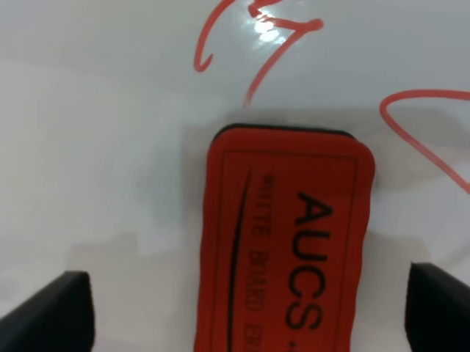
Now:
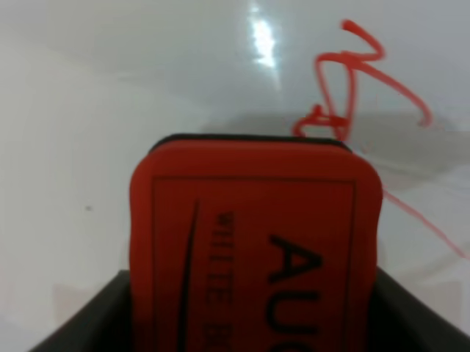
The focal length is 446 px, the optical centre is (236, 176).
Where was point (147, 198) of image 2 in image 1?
moved
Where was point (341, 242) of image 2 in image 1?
moved
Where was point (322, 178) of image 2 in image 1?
moved
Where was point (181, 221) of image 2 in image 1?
moved
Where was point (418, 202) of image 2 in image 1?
out of view
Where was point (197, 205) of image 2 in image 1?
moved
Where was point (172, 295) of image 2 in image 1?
moved
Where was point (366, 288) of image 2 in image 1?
on the gripper
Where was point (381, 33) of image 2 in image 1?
out of view
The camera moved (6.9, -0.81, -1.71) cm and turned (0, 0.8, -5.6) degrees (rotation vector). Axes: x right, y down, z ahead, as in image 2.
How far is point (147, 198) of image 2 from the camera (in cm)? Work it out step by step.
In image 1: it moved, so can't triangulate
Depth by eye: about 9.6 cm
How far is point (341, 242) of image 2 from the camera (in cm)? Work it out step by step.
In image 1: it moved, so can't triangulate
Depth by eye: about 9.7 cm
